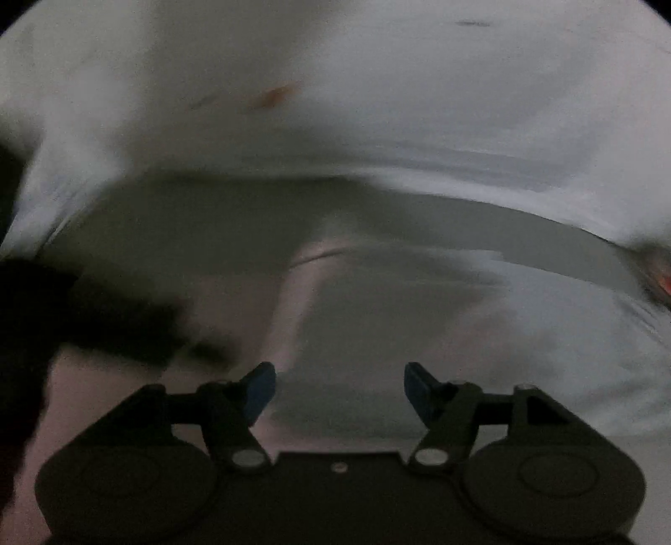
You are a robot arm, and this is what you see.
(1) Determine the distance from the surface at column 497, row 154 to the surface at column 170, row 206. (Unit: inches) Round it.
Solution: approx 21 inches
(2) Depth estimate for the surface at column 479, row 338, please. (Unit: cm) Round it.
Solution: Close to 27 centimetres.
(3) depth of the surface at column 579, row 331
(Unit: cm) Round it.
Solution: It's about 27 centimetres away.
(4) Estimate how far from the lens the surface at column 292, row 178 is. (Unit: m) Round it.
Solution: Somewhere near 0.51 metres.
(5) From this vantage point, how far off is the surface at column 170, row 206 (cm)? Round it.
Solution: Its depth is about 46 centimetres.
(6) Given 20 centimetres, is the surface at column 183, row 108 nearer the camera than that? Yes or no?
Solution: no
